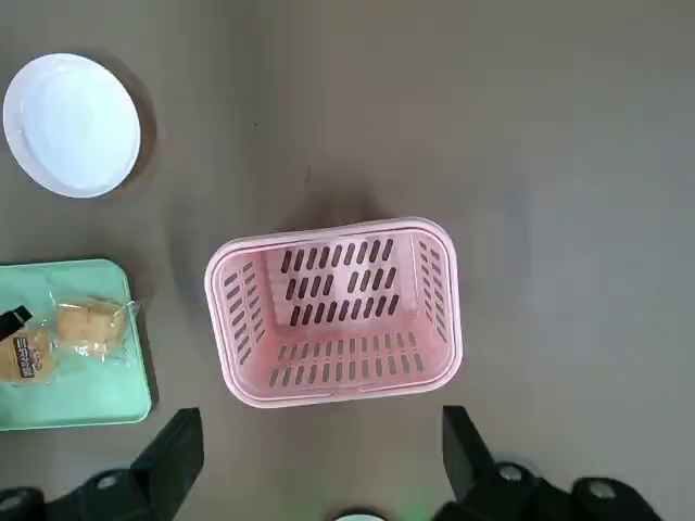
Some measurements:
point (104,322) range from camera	23.5 inches.
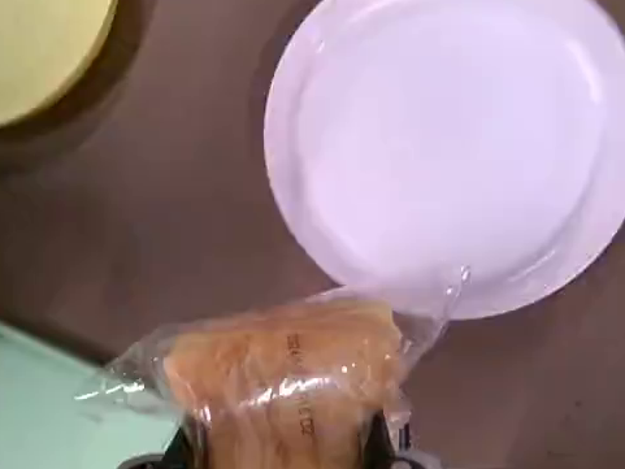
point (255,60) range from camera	11.0 inches.
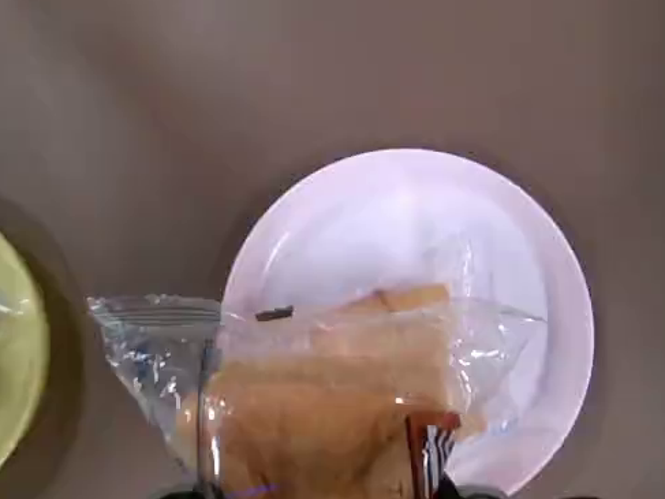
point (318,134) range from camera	11.7 inches.
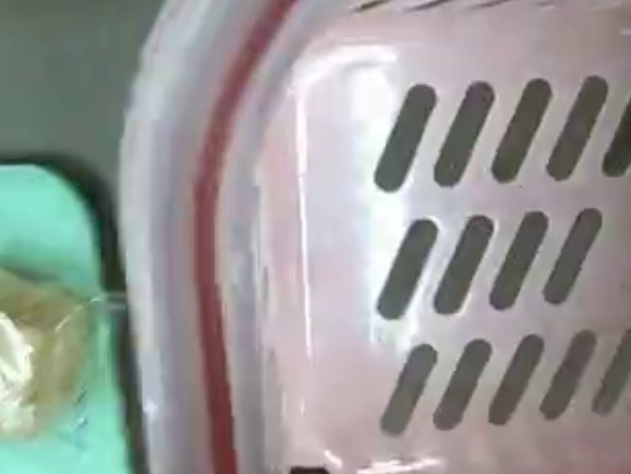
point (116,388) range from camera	17.3 inches.
